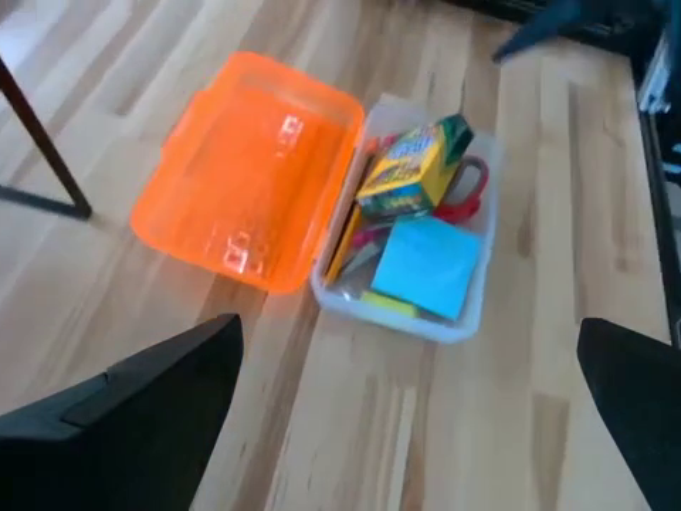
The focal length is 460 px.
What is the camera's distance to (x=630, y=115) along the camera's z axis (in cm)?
54.6

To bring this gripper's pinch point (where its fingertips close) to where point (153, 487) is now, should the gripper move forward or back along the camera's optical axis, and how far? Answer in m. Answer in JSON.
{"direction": "back", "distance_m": 0.034}

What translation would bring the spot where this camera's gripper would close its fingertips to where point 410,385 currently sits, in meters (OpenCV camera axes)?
(0.036, 0.081, 0.245)

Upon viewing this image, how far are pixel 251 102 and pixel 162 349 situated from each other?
42.5 centimetres

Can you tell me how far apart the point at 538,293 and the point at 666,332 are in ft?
0.416

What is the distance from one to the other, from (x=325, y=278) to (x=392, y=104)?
0.235 m

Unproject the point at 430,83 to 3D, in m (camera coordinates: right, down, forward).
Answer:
(0.106, -0.200, 0.528)

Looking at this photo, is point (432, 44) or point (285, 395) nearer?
point (285, 395)

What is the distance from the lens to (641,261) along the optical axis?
1.427ft

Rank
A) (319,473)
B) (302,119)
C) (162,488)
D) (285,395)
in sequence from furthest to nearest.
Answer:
(302,119) > (285,395) > (319,473) > (162,488)

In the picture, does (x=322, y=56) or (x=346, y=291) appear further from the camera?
(x=322, y=56)

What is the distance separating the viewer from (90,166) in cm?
42.1

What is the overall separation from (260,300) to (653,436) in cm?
32.1

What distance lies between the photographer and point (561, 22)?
0.872ft

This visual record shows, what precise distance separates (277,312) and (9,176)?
0.835ft

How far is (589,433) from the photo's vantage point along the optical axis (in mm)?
348

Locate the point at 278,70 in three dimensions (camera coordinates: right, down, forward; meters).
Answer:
(-0.061, -0.186, 0.468)

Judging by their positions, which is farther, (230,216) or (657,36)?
(657,36)

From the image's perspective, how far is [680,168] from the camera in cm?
71.5

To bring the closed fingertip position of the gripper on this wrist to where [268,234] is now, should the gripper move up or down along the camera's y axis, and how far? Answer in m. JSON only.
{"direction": "up", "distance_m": 0.038}

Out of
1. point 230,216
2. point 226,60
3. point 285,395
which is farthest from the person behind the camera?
point 226,60

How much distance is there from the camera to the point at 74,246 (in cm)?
38.2

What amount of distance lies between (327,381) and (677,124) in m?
0.676

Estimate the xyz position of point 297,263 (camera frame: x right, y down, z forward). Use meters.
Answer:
(-0.035, 0.007, 0.393)

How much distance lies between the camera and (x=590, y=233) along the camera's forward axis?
0.446 meters

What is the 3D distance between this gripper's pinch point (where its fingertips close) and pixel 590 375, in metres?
0.038

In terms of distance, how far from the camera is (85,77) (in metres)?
0.470
